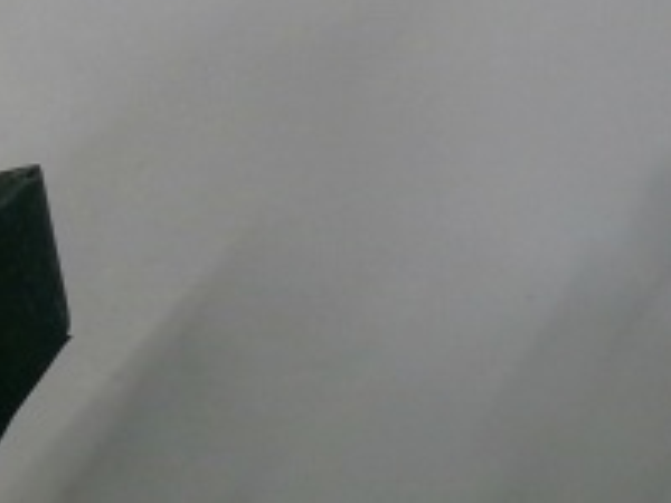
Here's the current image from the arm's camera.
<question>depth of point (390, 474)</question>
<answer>Approximately 107 millimetres.</answer>
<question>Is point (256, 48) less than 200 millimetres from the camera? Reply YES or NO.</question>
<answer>YES</answer>
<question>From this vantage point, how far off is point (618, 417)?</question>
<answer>Depth: 106 millimetres.</answer>
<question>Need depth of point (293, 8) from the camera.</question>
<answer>Maybe 138 millimetres.</answer>
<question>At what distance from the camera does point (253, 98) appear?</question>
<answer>Somewhere near 132 millimetres.</answer>
